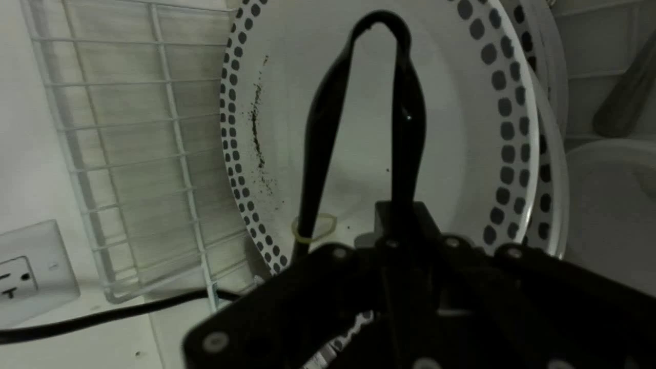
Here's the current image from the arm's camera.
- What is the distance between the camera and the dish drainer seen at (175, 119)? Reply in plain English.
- Estimated at 37.5 centimetres.
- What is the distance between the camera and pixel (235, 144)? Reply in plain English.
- Estimated at 33.8 centimetres.
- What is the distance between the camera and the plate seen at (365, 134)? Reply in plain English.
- Estimated at 26.1 centimetres.
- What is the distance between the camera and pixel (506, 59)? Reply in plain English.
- Estimated at 15.7 centimetres.
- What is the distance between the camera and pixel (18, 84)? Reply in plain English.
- Estimated at 29.7 centimetres.
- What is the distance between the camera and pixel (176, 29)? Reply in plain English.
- Estimated at 36.9 centimetres.
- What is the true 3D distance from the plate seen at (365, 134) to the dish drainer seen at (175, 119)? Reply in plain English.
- Just about 21.5 centimetres.
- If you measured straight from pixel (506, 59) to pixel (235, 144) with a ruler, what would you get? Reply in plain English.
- It comes to 24.1 centimetres.
